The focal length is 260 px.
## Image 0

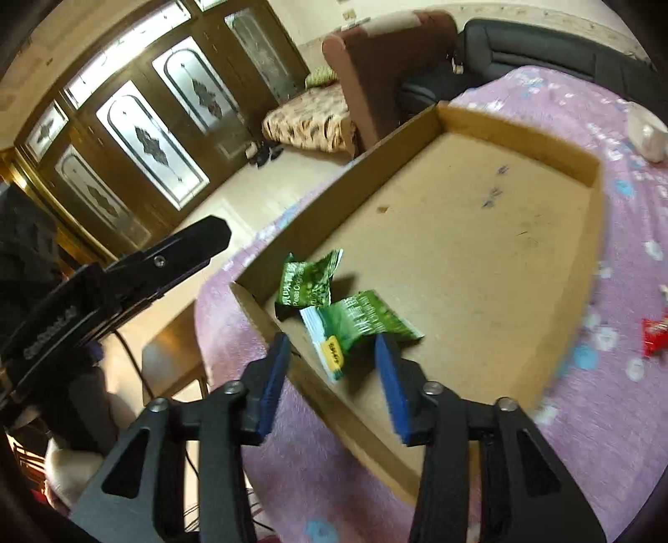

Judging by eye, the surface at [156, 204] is 2.241 m from the camera.
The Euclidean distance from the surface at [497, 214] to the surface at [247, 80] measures 2.999 m.
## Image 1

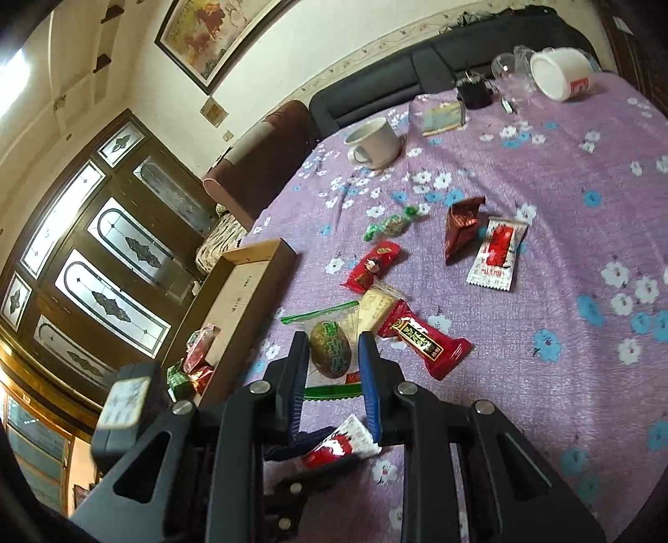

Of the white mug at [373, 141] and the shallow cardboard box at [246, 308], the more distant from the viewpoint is the white mug.
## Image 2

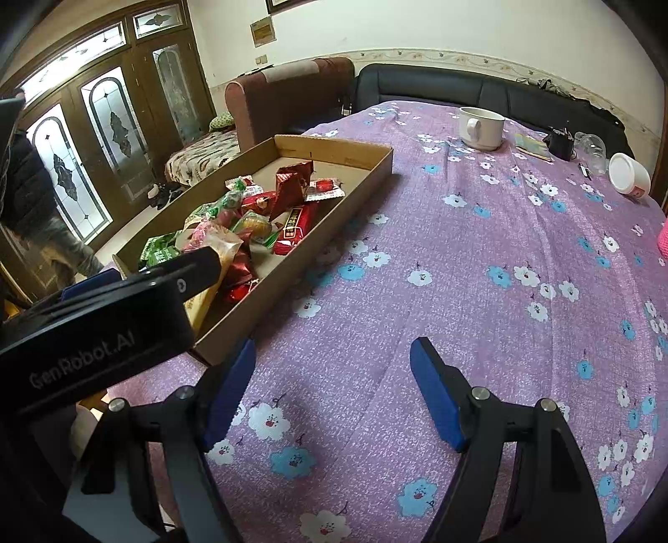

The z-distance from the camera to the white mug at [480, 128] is 0.308 m.
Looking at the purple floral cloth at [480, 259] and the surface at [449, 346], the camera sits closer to the surface at [449, 346].
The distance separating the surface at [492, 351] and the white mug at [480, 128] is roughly 0.356 m.
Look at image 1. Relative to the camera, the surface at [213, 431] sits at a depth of 0.064 m.
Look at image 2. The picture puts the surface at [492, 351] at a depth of 0.139 m.
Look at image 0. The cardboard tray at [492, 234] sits 0.165 m from the camera.
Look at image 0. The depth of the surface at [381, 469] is 0.084 m.
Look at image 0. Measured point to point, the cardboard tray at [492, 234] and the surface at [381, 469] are 0.171 m apart.
